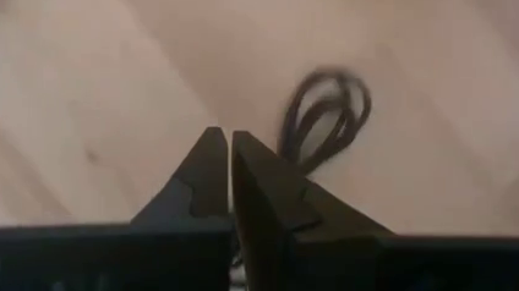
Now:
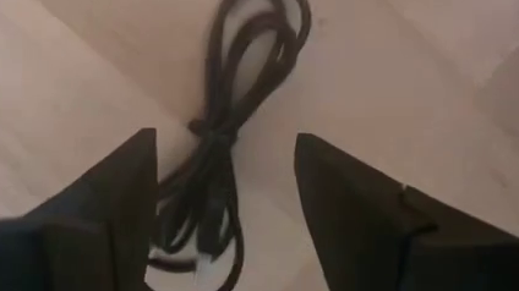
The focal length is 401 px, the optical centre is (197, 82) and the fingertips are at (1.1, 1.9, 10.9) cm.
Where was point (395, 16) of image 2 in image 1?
[439, 119]
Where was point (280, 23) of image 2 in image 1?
[345, 108]
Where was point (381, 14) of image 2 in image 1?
[427, 115]
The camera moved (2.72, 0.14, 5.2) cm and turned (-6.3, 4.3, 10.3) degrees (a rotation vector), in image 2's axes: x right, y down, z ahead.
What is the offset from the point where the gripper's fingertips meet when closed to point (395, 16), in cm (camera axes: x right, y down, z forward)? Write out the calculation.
Match in image 1: (439, 119)
Lens distortion: small, but the shift is too small to rely on once the turn is undone
Depth ≈ 16.7 cm
Right of the camera = (x - centre x) · depth / focal length = (395 - 197) · 16.7 / 401 = 8.2 cm
Down from the camera = (y - centre y) · depth / focal length = (16 - 82) · 16.7 / 401 = -2.7 cm
Offset = (right, down, depth) - fingertips = (8.2, -2.7, 16.7) - (1.1, 1.9, 10.9) = (7.1, -4.6, 5.8) cm
Between the fingers? no
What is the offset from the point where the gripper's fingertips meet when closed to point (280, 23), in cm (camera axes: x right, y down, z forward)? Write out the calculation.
Match in image 1: (345, 108)
Lens distortion: small
Corrected for the turn = (345, 108) rotated by (6.3, -4.3, -10.3) degrees = (310, 40)
Parallax in x = 310 - 280 = 30 px
Pixels from centre = 310 - 197 = 113 px
Depth = (focal length · move right - pixels from centre · move ahead) / parallax = (401 · 2.72 - 113 · 5.2) / 30 = (1090.72 - 587.6) / 30 = 503.12 / 30 = 16.8 cm
Right of the camera = (x - centre x) · depth / focal length = (280 - 197) · 16.8 / 401 = 3.5 cm
Down from the camera = (y - centre y) · depth / focal length = (23 - 82) · 16.8 / 401 = -2.5 cm
Offset = (right, down, depth) - fingertips = (3.5, -2.5, 16.8) - (1.1, 1.9, 10.9) = (2.4, -4.4, 5.9) cm
Between the fingers? no
